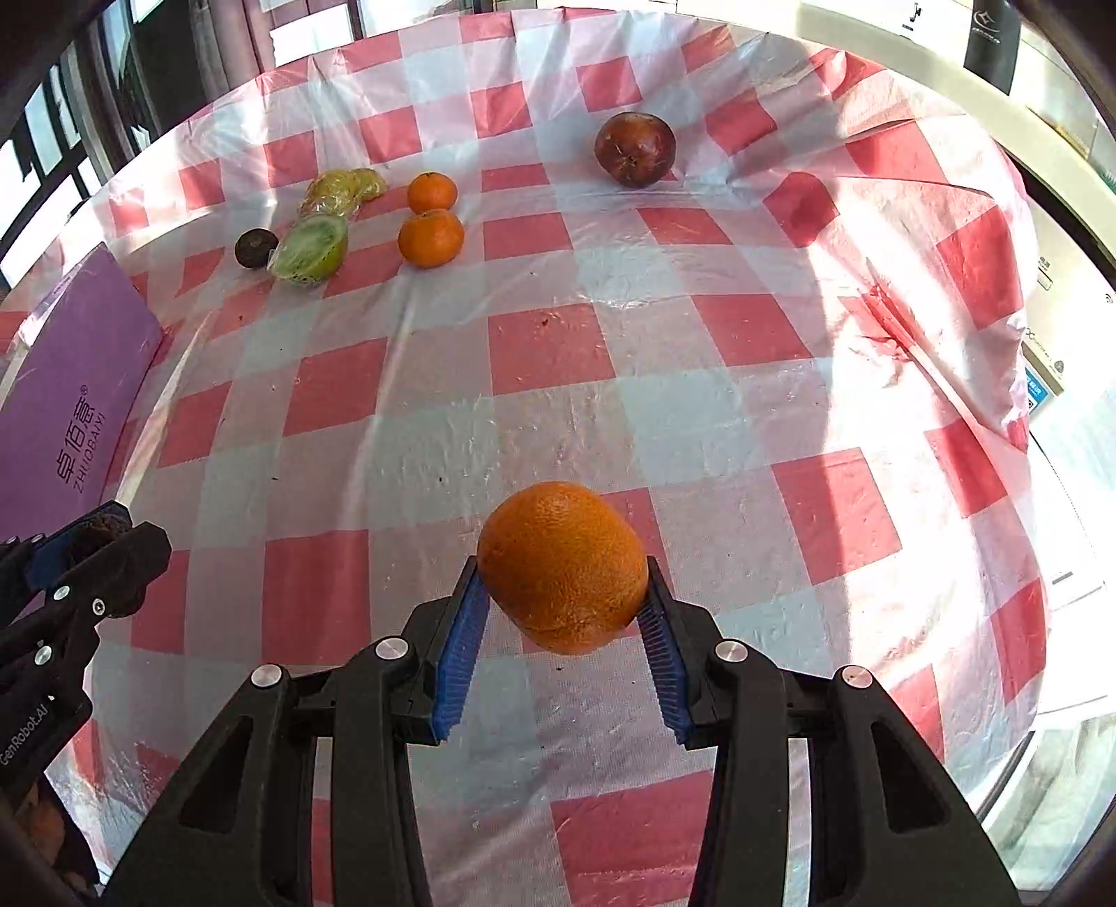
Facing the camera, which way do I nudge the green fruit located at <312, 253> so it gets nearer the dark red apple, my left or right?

Left

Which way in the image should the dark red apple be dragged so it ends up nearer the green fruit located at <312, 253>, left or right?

Left

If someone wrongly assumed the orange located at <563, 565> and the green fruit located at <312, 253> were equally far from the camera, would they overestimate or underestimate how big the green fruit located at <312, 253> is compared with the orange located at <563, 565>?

Underestimate

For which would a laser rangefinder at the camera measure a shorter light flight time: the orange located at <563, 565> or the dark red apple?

The orange

